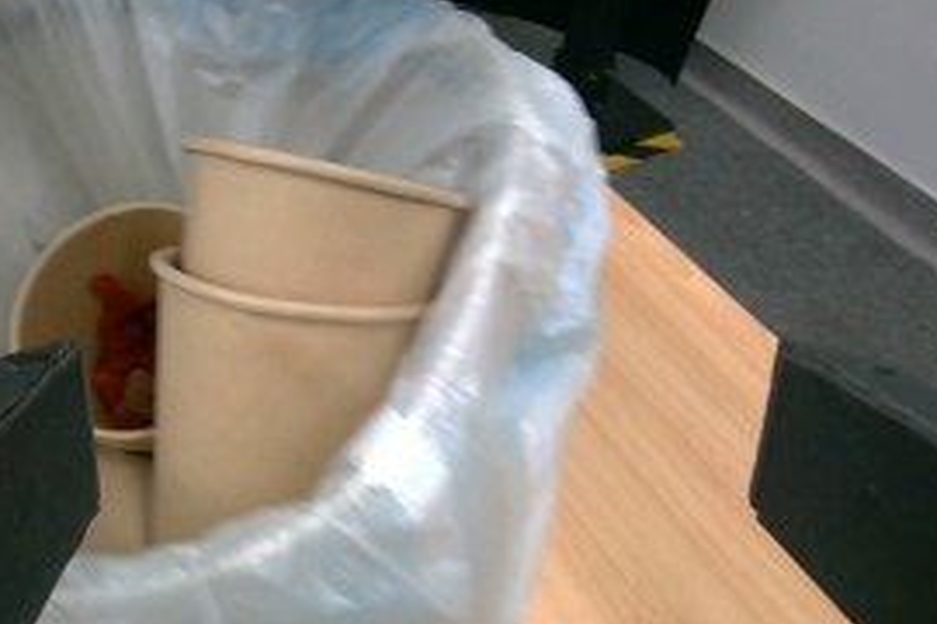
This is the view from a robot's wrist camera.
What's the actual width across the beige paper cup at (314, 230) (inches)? 1.2 inches
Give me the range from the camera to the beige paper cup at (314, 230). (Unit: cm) 15.9 centimetres
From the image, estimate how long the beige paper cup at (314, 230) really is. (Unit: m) 0.059 metres
